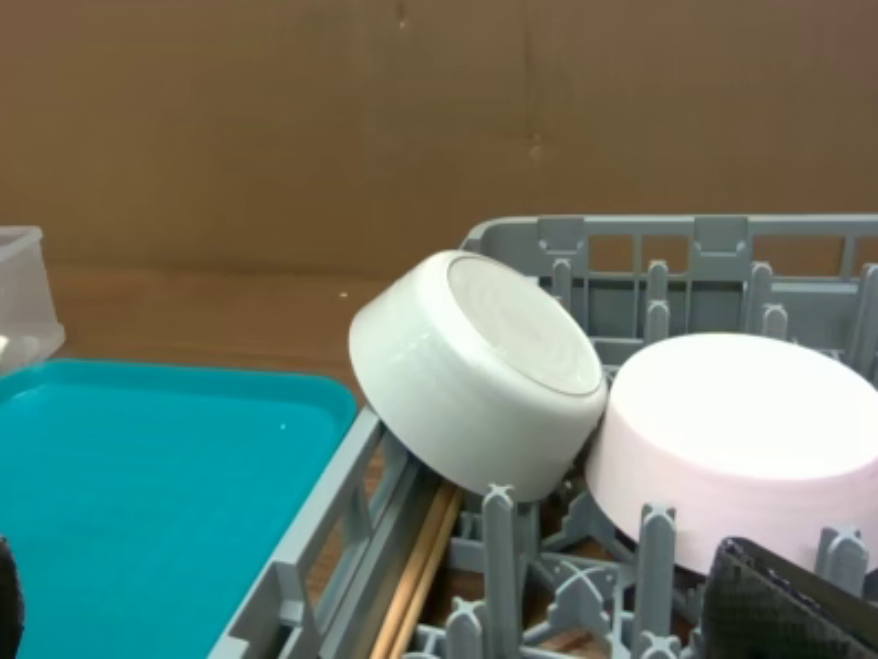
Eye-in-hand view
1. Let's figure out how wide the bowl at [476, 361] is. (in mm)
100 mm
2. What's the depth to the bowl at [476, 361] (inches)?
10.5 in
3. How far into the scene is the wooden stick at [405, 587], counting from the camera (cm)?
29.0 cm
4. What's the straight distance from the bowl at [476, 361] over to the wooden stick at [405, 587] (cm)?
9.9 cm
